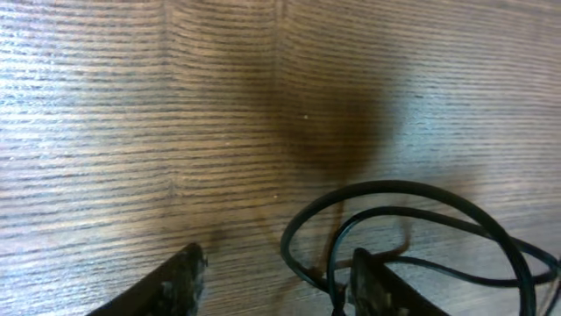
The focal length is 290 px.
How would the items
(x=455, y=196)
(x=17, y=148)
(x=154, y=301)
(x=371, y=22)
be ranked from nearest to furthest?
(x=154, y=301), (x=17, y=148), (x=371, y=22), (x=455, y=196)

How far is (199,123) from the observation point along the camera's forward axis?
0.10 meters

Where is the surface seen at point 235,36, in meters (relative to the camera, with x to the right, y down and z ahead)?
(-0.015, -0.041, 0.094)

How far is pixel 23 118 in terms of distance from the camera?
8.1 cm

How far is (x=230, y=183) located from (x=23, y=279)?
0.07 metres

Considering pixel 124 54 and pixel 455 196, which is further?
pixel 455 196

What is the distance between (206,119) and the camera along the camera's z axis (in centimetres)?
9.7

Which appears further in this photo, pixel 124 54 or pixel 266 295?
pixel 266 295

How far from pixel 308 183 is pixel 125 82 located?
2.92 inches

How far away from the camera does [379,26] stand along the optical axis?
0.11m

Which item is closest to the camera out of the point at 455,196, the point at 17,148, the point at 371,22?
the point at 17,148

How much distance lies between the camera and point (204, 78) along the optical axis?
0.309 ft

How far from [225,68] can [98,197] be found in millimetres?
59

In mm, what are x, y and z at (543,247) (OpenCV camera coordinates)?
(171, 58, 184)

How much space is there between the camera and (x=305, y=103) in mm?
108

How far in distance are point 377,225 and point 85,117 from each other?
0.403 feet

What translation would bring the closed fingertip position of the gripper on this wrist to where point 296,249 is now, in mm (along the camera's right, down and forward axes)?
(8, 5, 26)

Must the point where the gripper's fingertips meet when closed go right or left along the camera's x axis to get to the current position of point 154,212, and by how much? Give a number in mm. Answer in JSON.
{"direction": "left", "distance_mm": 43}

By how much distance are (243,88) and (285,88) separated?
16 mm

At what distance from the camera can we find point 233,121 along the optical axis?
0.10 metres

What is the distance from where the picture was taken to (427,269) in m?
0.15

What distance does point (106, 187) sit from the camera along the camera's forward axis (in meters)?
0.09

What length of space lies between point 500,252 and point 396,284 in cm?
15.0

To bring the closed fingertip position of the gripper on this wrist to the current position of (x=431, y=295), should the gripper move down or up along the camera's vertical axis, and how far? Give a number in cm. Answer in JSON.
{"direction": "down", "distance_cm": 4.3}

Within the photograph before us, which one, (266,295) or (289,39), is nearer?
(289,39)

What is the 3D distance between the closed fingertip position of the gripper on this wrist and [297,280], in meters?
0.04

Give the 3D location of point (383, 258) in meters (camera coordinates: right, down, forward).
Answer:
(0.050, 0.049, 0.139)
